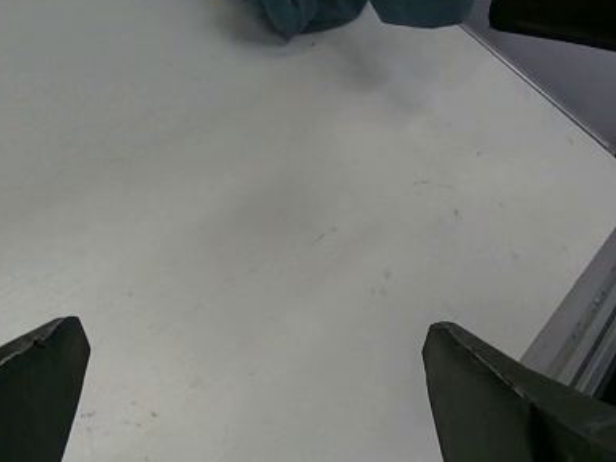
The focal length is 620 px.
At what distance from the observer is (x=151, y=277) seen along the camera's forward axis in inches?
14.31

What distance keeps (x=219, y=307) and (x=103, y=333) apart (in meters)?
0.070

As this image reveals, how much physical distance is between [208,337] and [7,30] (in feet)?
0.878

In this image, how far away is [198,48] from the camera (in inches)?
19.68

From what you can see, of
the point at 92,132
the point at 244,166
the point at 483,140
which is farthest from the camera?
the point at 483,140

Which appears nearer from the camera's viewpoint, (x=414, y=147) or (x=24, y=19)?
(x=24, y=19)

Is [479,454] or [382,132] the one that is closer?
[479,454]

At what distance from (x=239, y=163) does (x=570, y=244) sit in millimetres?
289

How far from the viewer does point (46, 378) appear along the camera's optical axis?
0.123 meters

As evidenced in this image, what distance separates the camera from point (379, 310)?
0.413 metres

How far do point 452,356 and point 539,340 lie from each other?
35.6 cm

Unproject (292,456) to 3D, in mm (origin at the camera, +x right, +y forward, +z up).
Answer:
(-9, 332, -123)

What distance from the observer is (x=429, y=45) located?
0.634 m

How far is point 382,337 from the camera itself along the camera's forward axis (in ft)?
1.318

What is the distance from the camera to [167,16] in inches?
19.99

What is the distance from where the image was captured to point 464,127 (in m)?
0.571

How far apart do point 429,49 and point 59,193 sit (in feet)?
1.322

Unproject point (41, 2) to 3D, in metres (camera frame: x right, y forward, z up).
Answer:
(-0.200, 0.463, 0.172)

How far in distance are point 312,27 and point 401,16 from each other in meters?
0.112

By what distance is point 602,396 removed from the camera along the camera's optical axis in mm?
437

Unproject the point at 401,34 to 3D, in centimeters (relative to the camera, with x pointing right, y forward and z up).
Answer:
(9.1, 62.5, 19.2)

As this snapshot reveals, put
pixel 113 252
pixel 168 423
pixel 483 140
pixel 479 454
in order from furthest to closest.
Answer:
1. pixel 483 140
2. pixel 113 252
3. pixel 168 423
4. pixel 479 454
